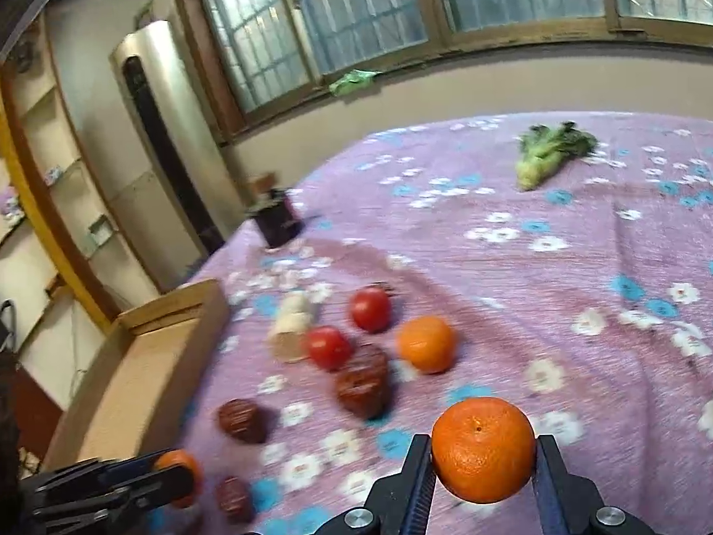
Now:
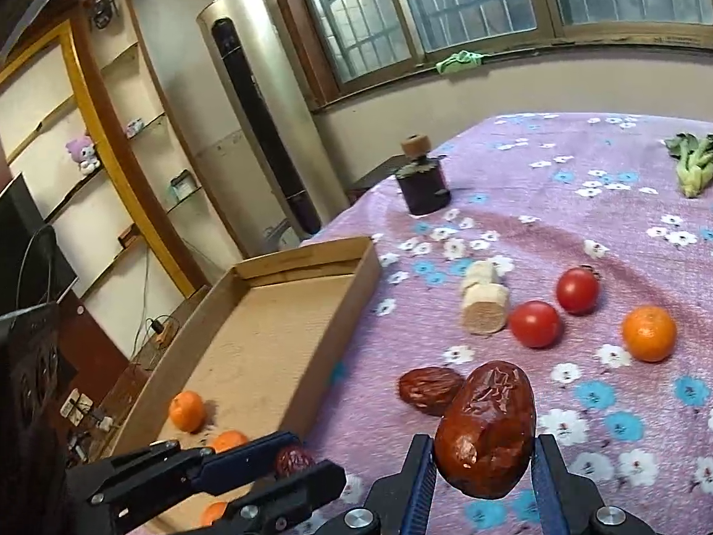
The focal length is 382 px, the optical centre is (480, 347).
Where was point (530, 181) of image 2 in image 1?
[374, 200]
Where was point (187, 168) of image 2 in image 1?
[104, 212]
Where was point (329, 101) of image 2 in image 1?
[235, 132]
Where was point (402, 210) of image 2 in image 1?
[259, 246]
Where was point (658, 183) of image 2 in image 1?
[498, 181]
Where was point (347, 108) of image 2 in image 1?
[252, 138]
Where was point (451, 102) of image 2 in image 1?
[346, 123]
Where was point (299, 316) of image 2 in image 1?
[159, 362]
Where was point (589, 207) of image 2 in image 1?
[418, 218]
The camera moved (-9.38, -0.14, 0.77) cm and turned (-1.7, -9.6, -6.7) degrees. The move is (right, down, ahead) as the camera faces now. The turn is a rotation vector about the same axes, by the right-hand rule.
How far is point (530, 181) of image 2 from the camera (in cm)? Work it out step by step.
Same point in image 1: (374, 200)
Lens distortion: too large to triangulate
Depth ≈ 42.4 cm
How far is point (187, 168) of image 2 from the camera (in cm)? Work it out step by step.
Same point in image 1: (104, 212)
Lens distortion: too large to triangulate
Depth ≈ 133.4 cm
